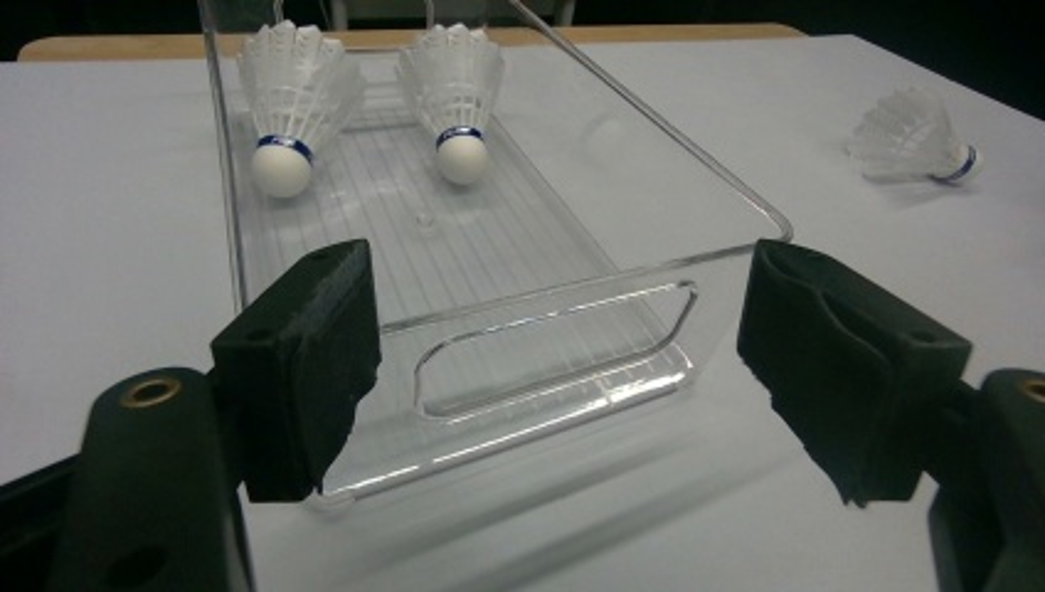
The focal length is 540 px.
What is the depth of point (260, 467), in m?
0.075
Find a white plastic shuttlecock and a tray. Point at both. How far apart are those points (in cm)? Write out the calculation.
White plastic shuttlecock: at (299, 72), depth ≈ 25.6 cm
Tray: at (553, 267), depth ≈ 25.4 cm
Offset across the image ≈ 15.4 cm
Depth offset = 25.6 − 25.4 = 0.2 cm
Total distance = √(offset across the image² + depth offset²) = √(15.4² + 0.2²) = 15.4 cm
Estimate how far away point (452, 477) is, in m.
0.174
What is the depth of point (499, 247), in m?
0.258
